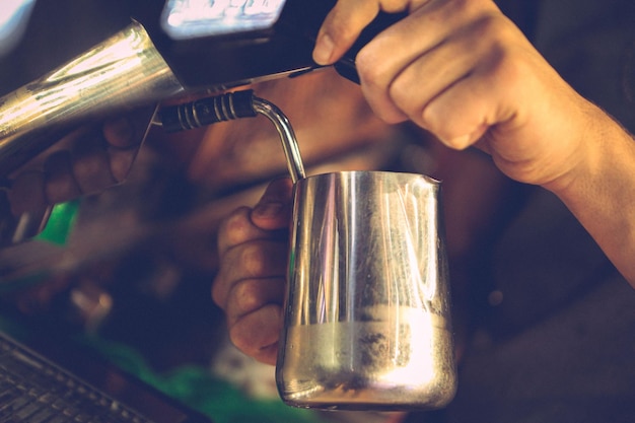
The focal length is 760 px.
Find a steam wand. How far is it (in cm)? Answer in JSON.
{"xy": [232, 113], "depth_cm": 39.0}
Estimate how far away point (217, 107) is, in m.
0.388
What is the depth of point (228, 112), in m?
0.389
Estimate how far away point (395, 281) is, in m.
0.335
